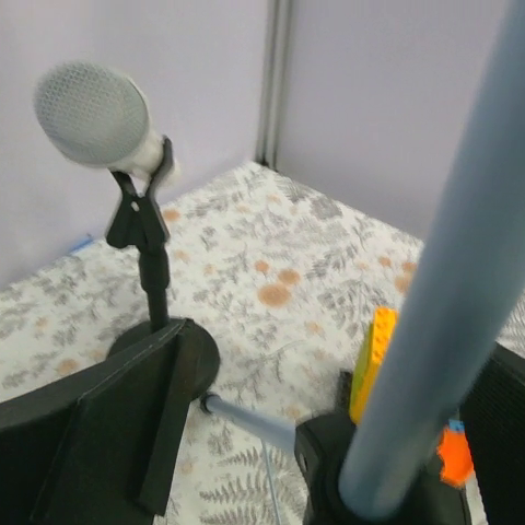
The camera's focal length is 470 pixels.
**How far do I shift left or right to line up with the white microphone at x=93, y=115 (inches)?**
4.0 inches to the left

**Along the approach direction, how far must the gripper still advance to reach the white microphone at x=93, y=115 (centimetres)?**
10.5 centimetres

